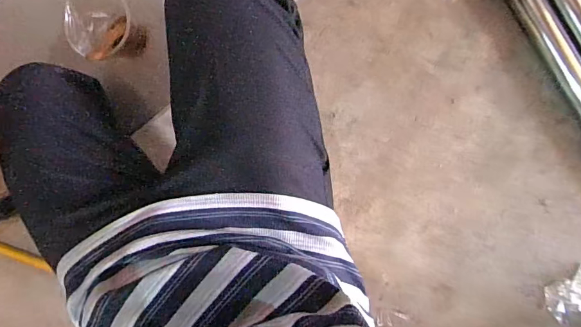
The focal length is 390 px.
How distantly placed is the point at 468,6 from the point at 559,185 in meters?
0.398

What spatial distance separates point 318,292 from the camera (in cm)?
36.1

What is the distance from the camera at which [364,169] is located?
81.1 centimetres

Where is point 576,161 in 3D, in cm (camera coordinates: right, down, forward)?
(55.2, -0.4, 81.1)

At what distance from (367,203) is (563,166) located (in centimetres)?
38.5

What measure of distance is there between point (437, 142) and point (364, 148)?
5.83 inches

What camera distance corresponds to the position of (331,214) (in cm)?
49.5

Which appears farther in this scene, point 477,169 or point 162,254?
point 477,169

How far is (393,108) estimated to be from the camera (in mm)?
802

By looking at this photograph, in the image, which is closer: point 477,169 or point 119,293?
point 119,293

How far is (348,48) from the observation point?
0.783 metres

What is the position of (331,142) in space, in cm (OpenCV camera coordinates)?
(7.9, -4.2, 79.0)

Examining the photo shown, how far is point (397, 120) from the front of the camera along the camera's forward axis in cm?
80.6

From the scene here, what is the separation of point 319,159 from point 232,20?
0.195 metres

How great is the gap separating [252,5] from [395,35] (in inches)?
16.55

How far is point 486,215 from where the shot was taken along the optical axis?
33.40 inches

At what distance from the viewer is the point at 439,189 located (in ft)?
2.744

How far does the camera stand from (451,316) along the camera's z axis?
2.861ft

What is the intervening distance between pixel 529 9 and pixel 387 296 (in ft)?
2.050

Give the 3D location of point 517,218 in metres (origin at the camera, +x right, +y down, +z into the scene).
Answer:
(0.463, 0.113, 0.849)

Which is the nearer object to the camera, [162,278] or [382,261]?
[162,278]
